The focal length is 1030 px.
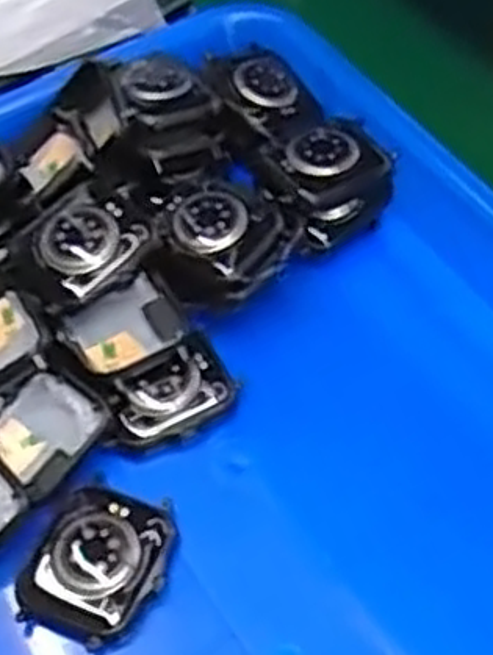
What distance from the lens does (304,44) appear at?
425 millimetres

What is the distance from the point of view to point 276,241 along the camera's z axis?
34.2 cm

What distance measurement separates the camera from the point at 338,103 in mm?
387

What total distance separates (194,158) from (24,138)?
6.4 cm

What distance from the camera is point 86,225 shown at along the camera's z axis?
33.8 cm

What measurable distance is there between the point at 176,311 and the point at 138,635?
0.353ft

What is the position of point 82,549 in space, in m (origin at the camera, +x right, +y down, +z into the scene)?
(-0.047, 0.064, 0.296)

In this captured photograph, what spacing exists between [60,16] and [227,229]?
114 mm

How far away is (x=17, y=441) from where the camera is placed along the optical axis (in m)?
0.33

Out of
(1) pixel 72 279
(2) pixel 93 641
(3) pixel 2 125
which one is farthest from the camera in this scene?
(3) pixel 2 125

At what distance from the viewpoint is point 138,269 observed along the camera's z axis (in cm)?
34.1

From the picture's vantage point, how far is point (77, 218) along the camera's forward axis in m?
0.34

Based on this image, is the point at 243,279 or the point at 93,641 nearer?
the point at 93,641

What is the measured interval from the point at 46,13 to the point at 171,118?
66 mm

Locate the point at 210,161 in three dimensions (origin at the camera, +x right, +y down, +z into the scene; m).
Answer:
(-0.013, -0.059, 0.376)

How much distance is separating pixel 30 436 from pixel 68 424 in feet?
0.04

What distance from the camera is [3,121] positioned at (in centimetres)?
38.9

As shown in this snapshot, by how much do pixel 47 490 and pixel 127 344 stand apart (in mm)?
55

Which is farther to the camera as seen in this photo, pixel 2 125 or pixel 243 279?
pixel 2 125

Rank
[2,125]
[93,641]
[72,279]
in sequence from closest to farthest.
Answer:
[93,641] → [72,279] → [2,125]

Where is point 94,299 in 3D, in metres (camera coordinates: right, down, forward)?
(-0.049, -0.009, 0.334)

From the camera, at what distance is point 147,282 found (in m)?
0.34
